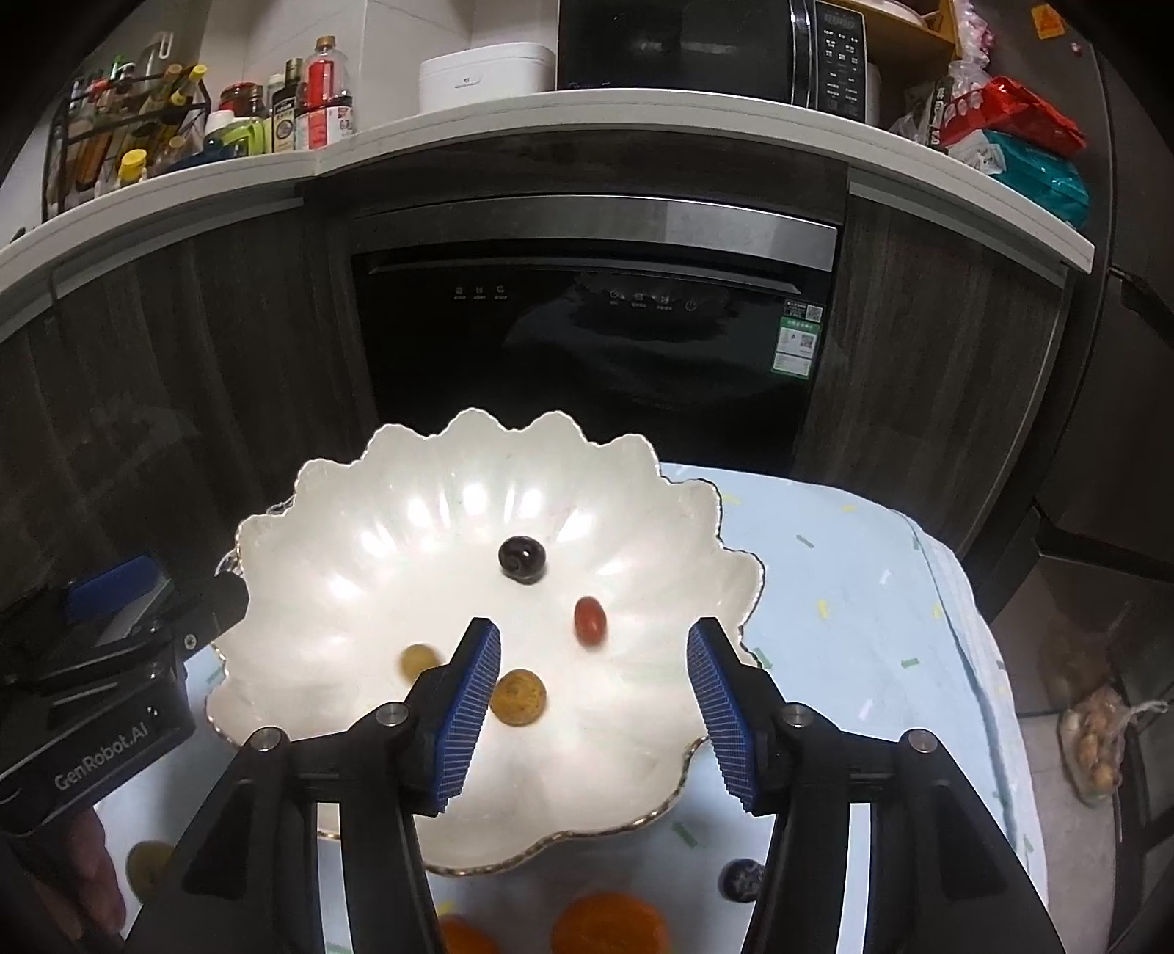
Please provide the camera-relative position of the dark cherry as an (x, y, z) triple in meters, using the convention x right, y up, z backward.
(-0.043, -0.031, -0.263)
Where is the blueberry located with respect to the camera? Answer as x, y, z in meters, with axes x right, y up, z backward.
(0.061, -0.155, -0.132)
